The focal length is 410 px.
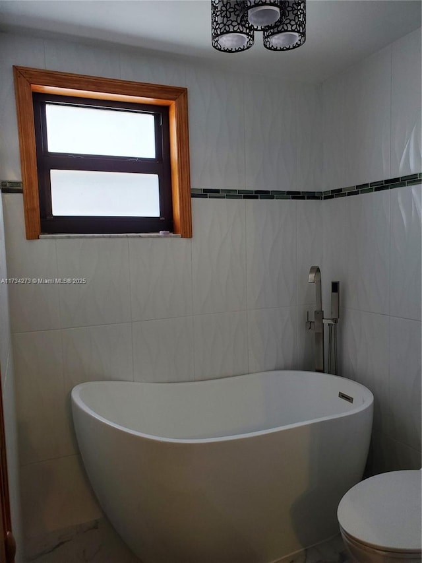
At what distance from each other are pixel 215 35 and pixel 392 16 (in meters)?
0.95

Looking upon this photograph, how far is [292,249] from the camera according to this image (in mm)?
2816

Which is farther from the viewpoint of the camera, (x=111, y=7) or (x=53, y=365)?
(x=53, y=365)

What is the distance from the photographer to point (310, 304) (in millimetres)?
2893

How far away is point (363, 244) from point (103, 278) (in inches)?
61.8

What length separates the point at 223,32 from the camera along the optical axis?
1.63 m

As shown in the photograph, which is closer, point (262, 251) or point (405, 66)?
point (405, 66)

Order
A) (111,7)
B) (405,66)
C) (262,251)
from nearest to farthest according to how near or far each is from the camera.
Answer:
(111,7) → (405,66) → (262,251)

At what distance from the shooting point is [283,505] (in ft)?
6.16

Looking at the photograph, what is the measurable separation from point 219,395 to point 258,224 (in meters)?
1.11

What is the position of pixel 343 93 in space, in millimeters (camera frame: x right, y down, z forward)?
(844, -1193, 2633)

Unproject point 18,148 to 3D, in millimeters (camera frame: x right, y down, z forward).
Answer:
(-979, -675, 2111)

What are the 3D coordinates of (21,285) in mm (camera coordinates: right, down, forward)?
(-988, 21, 2160)

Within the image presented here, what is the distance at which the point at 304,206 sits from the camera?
2.84 meters

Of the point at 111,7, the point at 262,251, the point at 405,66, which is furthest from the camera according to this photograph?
the point at 262,251

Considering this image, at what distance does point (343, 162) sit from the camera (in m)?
2.67

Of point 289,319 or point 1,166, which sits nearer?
point 1,166

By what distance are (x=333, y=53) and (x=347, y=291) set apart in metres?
1.41

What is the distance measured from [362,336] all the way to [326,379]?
344 mm

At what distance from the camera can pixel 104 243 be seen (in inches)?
91.7

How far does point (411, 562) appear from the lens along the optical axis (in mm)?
1389

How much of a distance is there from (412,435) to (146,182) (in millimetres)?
2091

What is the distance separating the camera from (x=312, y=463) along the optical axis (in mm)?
1897
